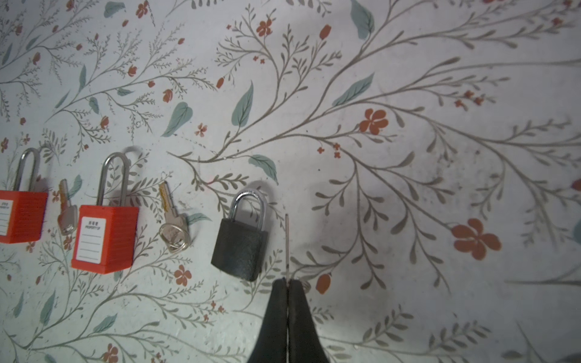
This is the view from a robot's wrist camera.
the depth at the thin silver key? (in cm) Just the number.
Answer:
12.8
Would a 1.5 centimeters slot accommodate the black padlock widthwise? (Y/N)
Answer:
N
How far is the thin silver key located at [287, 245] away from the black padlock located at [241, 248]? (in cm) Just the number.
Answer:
2.8
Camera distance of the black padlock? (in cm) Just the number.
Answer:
12.5
